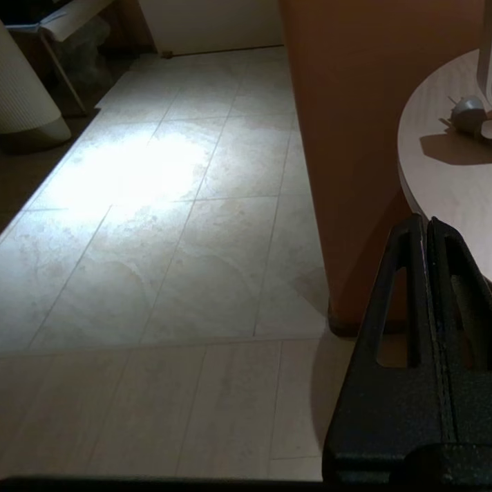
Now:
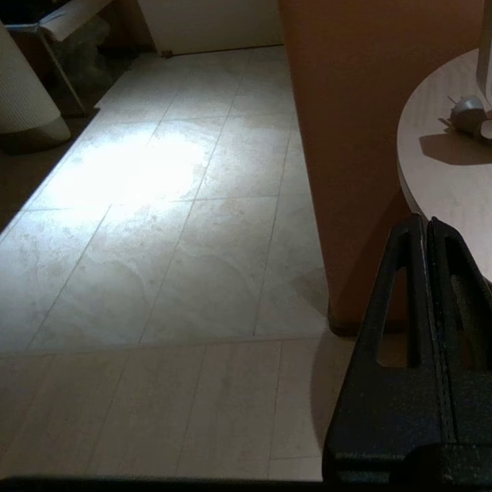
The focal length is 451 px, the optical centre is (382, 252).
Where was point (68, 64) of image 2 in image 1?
[68, 64]
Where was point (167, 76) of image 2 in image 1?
[167, 76]
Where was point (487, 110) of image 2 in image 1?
[487, 111]
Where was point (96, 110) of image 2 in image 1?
[96, 111]
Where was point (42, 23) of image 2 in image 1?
[43, 24]
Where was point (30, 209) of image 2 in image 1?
[30, 209]
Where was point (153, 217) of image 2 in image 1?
[153, 217]
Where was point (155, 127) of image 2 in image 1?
[156, 127]
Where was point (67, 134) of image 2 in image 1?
[67, 134]
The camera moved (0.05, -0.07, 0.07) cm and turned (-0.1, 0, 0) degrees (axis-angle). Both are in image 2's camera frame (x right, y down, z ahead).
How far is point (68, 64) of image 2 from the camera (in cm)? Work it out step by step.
Match in image 1: (68, 64)
Lens distortion: small
Without the rotation = (68, 64) rotated by (0.1, 0, 0) degrees = (68, 63)
Shift in y = 63 − 64 = -1 px, too small to triangulate
Estimated depth ≈ 212.8 cm
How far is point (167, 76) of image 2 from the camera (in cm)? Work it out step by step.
Match in image 1: (167, 76)
Lens distortion: small
Without the rotation = (167, 76) rotated by (0.1, 0, 0) degrees = (167, 75)
Shift in y = 75 − 76 = -1 px, too small to triangulate
Estimated depth ≈ 247.4 cm
